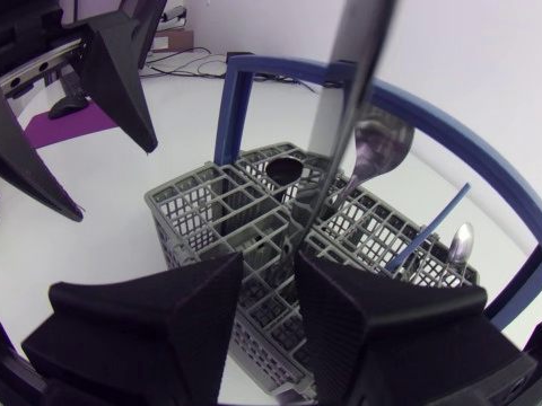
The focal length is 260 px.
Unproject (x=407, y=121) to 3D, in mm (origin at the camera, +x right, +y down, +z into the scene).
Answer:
(54, -32, 87)

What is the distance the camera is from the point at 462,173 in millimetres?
478

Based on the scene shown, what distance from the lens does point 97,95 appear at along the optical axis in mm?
123

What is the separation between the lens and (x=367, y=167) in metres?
0.153

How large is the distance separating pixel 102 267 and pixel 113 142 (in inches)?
11.45

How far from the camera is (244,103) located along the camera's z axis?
166 mm

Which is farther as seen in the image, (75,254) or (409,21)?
(409,21)

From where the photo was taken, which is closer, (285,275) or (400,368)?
(400,368)

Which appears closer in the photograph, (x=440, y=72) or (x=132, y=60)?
(x=132, y=60)

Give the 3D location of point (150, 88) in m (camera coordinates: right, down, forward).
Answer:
(-0.370, -0.347, 0.669)

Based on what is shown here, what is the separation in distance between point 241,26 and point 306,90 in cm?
65.8

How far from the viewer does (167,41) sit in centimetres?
165.7

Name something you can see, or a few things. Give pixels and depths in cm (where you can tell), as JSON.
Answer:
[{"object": "long dark utensil", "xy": [356, 68]}, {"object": "spoon", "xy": [379, 143], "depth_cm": 13.8}, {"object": "basket", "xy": [216, 214]}]

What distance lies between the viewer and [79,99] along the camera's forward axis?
512mm

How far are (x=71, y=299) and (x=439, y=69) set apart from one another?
676 millimetres

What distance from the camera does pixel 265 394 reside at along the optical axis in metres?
0.174

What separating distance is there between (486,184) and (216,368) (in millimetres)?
625

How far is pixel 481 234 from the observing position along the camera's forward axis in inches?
14.66
